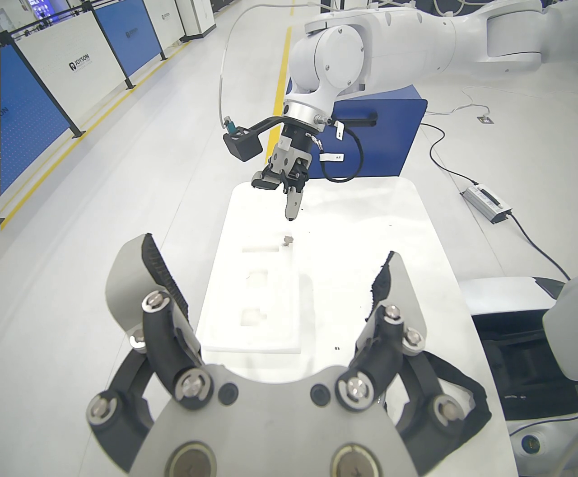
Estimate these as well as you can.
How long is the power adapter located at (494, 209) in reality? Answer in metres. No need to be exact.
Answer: 0.3 m
